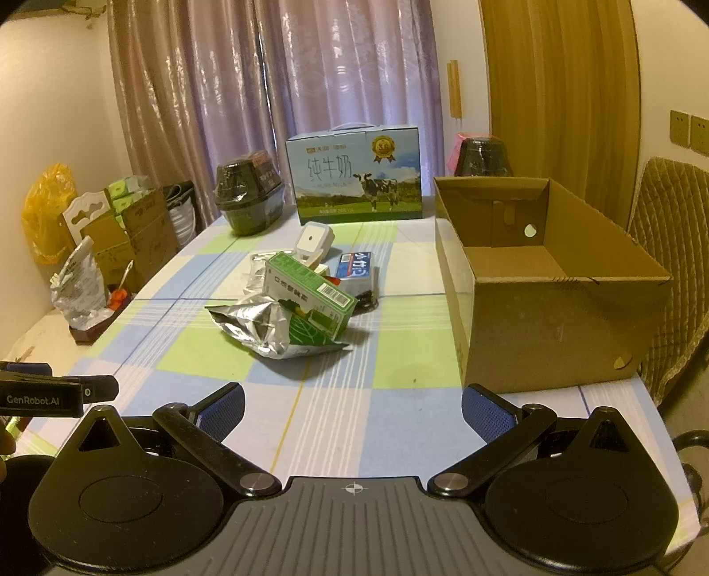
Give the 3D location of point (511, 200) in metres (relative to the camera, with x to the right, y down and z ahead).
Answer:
(0.272, -0.185, 0.508)

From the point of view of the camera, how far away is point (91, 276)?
972 millimetres

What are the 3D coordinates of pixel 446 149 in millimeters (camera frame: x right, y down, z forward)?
(382, -643, 1219)

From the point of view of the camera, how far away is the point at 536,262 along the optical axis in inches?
19.30

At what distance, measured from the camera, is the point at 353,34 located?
1.094 meters

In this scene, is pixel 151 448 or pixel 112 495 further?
pixel 151 448

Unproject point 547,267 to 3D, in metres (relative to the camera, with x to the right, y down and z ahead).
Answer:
(0.317, -0.065, 0.476)

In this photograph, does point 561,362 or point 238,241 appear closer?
point 561,362

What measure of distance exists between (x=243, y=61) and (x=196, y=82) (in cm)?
28.4

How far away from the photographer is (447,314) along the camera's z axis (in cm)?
40.7

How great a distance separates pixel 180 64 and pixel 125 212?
87.6 cm

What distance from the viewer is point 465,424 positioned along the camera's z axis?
270 millimetres

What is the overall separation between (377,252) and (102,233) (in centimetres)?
113.0

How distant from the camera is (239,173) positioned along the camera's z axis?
635 millimetres

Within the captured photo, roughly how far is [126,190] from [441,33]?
149.0 centimetres

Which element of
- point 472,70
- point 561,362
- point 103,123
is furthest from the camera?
point 103,123

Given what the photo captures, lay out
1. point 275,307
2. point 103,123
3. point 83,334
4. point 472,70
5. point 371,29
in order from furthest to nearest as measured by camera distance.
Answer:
point 103,123 → point 371,29 → point 83,334 → point 472,70 → point 275,307

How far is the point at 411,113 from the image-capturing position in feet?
4.096

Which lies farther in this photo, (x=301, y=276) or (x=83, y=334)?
(x=83, y=334)

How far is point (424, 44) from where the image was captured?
39.97 inches

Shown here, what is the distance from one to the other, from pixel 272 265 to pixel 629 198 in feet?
2.997

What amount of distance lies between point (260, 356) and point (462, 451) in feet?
0.814

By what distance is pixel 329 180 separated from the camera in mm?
662
